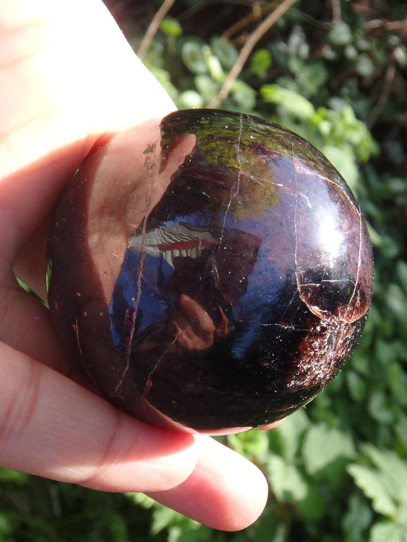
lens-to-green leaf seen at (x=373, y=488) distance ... 0.39 m
